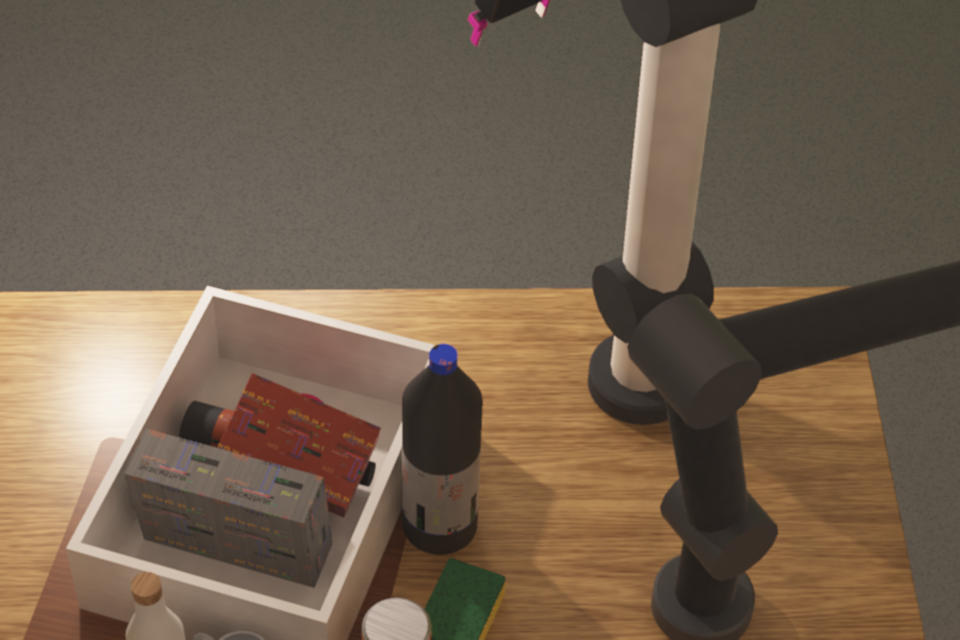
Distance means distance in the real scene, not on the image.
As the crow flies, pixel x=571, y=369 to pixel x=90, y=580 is 2 feet.
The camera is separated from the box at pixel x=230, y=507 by 7 feet.
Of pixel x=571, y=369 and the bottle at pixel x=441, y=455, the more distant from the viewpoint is pixel x=571, y=369.
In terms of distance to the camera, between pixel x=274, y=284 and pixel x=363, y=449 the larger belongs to pixel x=274, y=284.
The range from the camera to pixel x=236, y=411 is 8 feet.
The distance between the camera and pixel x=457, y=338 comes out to 8 feet.
